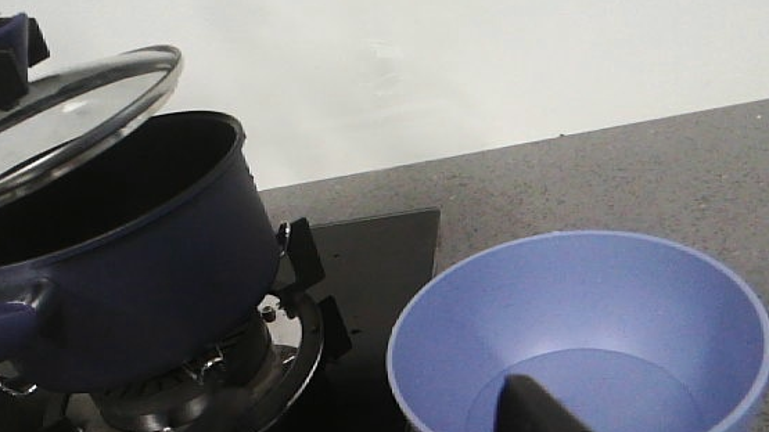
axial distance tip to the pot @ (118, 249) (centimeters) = 18.6
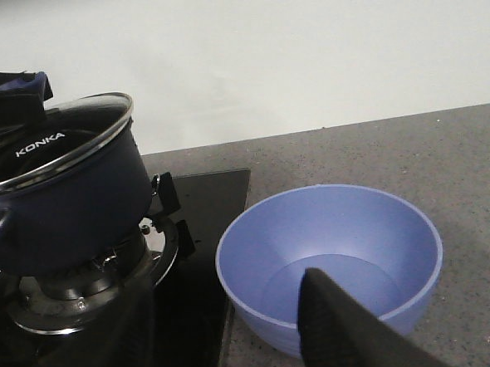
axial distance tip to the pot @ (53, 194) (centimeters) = 18.4
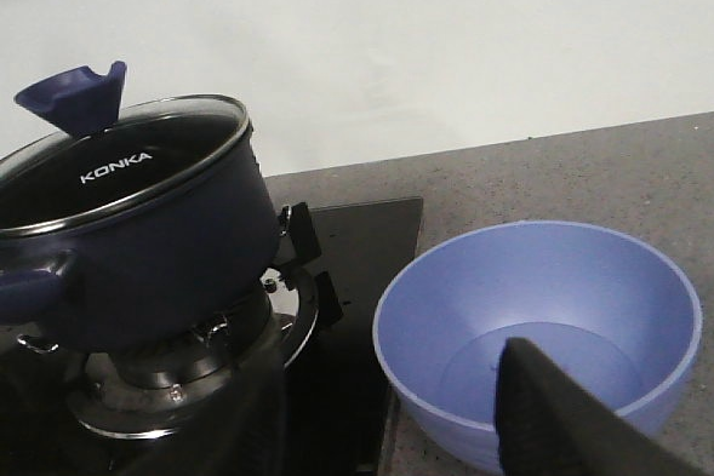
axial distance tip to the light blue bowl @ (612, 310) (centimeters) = 19.2
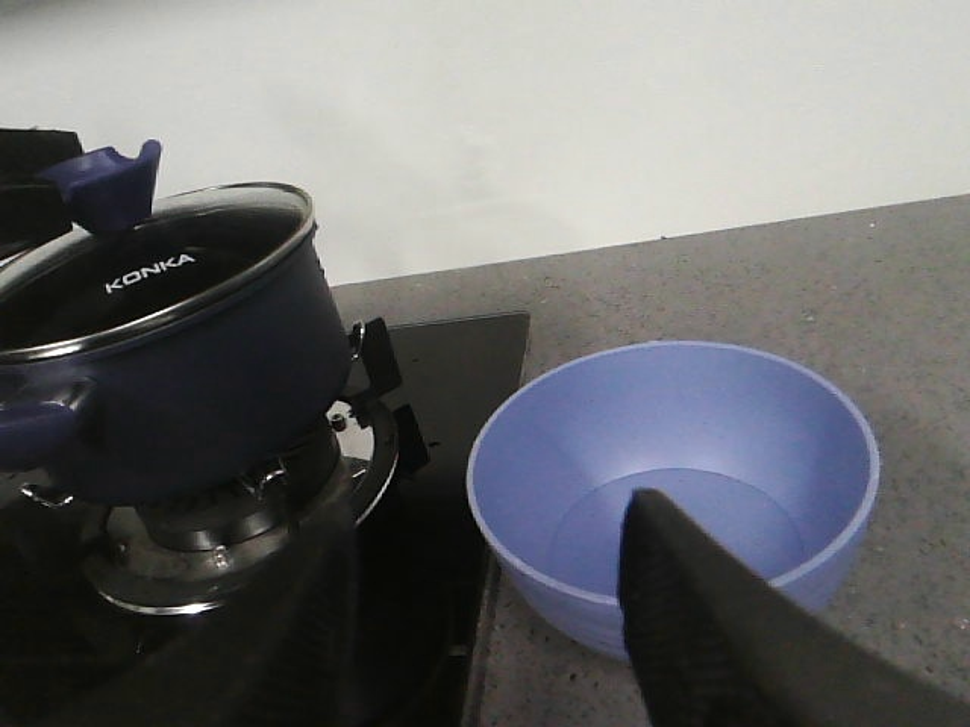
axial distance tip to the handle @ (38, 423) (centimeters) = 14.6
